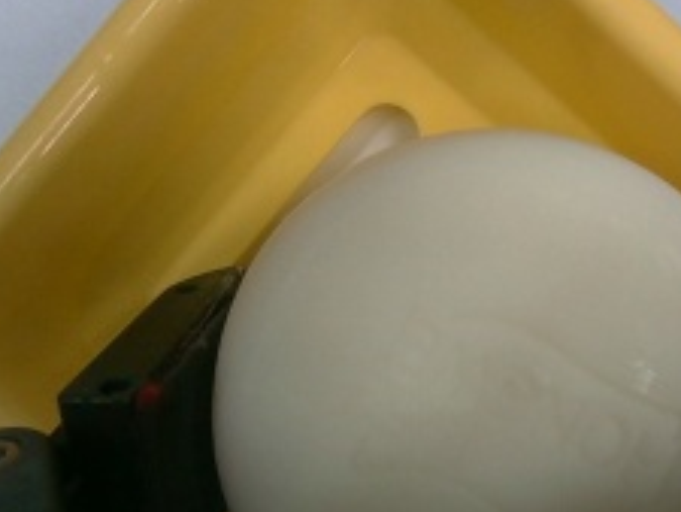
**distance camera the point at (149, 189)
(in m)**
0.097 meters

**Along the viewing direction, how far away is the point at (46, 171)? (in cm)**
8.2 centimeters

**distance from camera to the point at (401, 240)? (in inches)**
2.8 inches

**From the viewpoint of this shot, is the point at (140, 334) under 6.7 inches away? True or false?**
True

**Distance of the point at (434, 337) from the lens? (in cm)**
6.7 centimeters

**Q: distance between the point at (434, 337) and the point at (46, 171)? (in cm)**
5.0 centimeters

